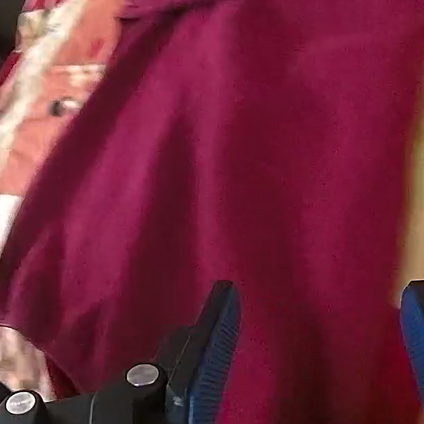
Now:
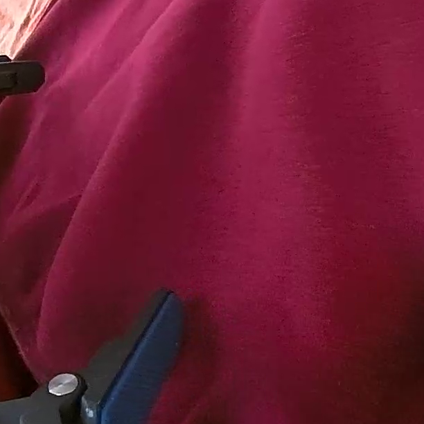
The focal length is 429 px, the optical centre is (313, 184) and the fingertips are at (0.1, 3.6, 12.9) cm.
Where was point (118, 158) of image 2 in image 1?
[132, 260]
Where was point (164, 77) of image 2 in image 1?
[148, 200]
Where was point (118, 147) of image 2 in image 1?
[130, 253]
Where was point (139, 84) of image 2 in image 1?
[133, 208]
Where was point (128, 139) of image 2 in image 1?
[136, 246]
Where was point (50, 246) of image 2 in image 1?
[98, 327]
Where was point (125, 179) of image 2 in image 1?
[133, 274]
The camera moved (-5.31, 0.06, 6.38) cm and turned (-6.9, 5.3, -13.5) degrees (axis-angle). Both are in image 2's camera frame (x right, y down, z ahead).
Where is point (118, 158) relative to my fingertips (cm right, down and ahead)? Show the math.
Match in image 1: (132, 260)
Lens distortion: too large to triangulate
Depth by eye: about 14.1 cm
Right of the camera: about -7.0 cm
Down from the camera: about -0.9 cm
From the fingertips = (right, down, depth) - fingertips = (-7.0, -0.9, 14.1) - (0.1, 3.6, 12.9) = (-7.1, -4.5, 1.2) cm
Between the fingers? no
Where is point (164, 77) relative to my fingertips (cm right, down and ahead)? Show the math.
Match in image 1: (148, 200)
Lens distortion: large, but it has little effect on this depth
With the camera's turn undone = (148, 200) rotated by (6.9, -5.3, 13.5) degrees = (106, 102)
Disparity in x = 106 - 164 = -58 px
Pixels from centre = 106 - 313 = -207 px
Depth = (focal length * move right - pixels from centre * move ahead) / disparity = (429 * (-5.31) - (-207) * 6.38) / (-58) = (-2277.99 - (-1320.66)) / (-58) = -957.33 / (-58) = 16.5 cm
Right of the camera: about -6.2 cm
Down from the camera: about -4.4 cm
From the fingertips = (right, down, depth) - fingertips = (-6.2, -4.4, 16.5) - (0.1, 3.6, 12.9) = (-6.3, -8.0, 3.6) cm
Between the fingers? no
